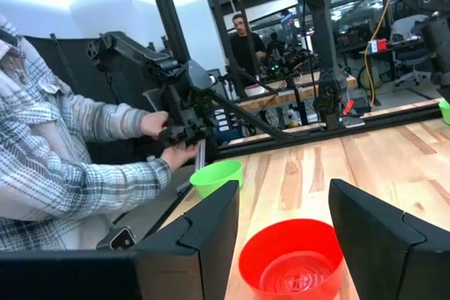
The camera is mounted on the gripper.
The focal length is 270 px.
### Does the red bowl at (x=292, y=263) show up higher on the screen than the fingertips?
No

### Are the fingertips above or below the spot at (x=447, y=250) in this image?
Above

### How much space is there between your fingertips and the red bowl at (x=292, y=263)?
0.268 metres

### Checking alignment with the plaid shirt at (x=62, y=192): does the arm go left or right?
Left

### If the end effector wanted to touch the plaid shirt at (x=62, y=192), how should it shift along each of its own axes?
0.322 metres to the left; 0.149 metres down; 0.266 metres forward

